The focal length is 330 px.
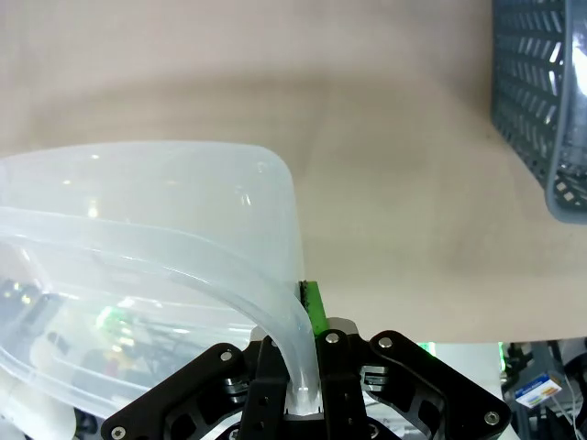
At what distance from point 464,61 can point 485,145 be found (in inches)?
2.95

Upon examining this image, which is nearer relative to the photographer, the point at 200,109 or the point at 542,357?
the point at 200,109

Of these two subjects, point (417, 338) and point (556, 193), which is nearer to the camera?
point (556, 193)

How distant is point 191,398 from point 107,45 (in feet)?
1.039

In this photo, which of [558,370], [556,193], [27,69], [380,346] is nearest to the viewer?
[380,346]

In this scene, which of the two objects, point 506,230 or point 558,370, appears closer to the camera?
point 506,230

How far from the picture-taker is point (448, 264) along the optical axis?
12.62 inches

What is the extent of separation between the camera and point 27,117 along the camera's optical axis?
306mm

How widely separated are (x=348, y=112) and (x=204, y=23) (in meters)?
0.142

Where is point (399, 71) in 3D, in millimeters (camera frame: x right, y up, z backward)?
(82, 122, -231)

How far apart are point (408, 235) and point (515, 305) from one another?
0.185 metres

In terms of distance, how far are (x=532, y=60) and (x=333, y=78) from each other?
0.496 ft

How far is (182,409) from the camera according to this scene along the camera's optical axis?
0.260ft

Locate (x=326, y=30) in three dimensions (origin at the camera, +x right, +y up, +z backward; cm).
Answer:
(2.5, 15.1, -22.4)

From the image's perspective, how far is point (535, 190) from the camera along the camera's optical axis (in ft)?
0.850

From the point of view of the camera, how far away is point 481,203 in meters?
0.278

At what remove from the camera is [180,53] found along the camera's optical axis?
0.249 metres

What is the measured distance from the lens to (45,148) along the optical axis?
0.326 metres

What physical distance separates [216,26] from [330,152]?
14.6 cm

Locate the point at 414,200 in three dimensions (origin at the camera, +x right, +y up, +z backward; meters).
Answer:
(0.110, 0.024, -0.290)

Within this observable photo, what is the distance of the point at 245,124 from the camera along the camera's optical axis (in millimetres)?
278

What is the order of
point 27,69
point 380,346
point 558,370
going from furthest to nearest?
point 558,370 → point 27,69 → point 380,346

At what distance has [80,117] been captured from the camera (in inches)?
11.67
